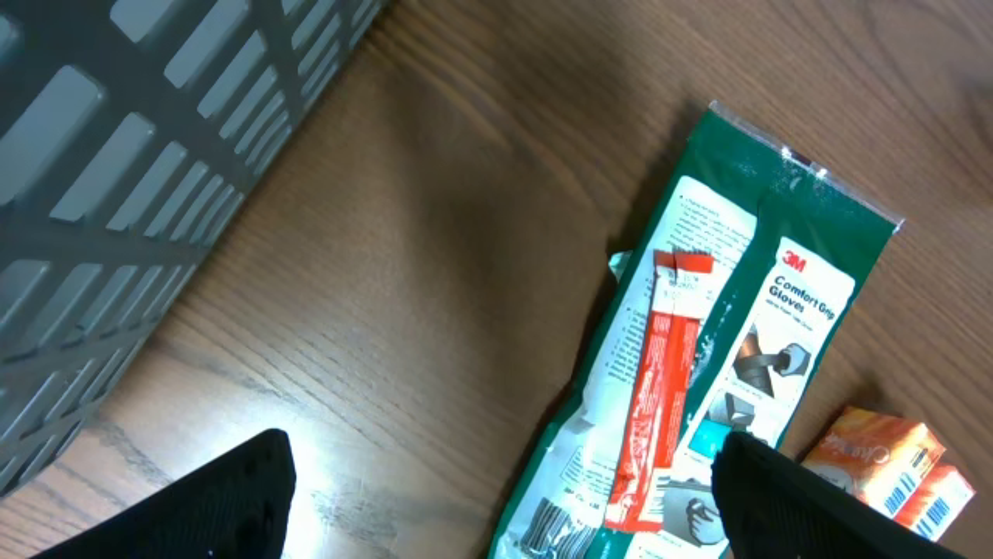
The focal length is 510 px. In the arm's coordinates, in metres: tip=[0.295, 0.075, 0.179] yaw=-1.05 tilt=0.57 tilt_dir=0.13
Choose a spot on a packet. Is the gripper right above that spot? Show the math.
Packet: pixel (706, 333)
Spot straight below the gripper: (416, 363)
Error right in the image ≈ 0.152 m
Error up in the image ≈ 0.018 m
Image right, in the arm's axes = (cos(yaw), sin(yaw)) = (cos(-1.05), sin(-1.05)) = (0.498, -0.867)
Image up, in the arm's axes = (-sin(yaw), cos(yaw)) = (0.867, 0.498)
Move = error right * image right + error up * image up = 0.152 * (0.498, -0.867) + 0.018 * (0.867, 0.498) = (0.091, -0.123) m
New position = tip + move = (0.295, 0.075) + (0.091, -0.123) = (0.386, -0.048) m
Distance to move = sqrt(0.091^2 + (-0.123)^2) = 0.153 m
Lined up (within 0.02 m)? 0.153 >= 0.02, so no
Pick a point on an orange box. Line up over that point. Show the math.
Orange box: pixel (892, 463)
Spot straight below the gripper: (416, 363)
Error right in the image ≈ 0.262 m
Error up in the image ≈ -0.055 m
Image right, in the arm's axes = (cos(yaw), sin(yaw)) = (cos(-1.05), sin(-1.05)) = (0.498, -0.867)
Image up, in the arm's axes = (-sin(yaw), cos(yaw)) = (0.867, 0.498)
Move = error right * image right + error up * image up = 0.262 * (0.498, -0.867) + (-0.055) * (0.867, 0.498) = (0.083, -0.255) m
New position = tip + move = (0.295, 0.075) + (0.083, -0.255) = (0.378, -0.180) m
Distance to move = sqrt(0.083^2 + (-0.255)^2) = 0.268 m
Lined up before moving (within 0.02 m)? 0.268 >= 0.02, so no
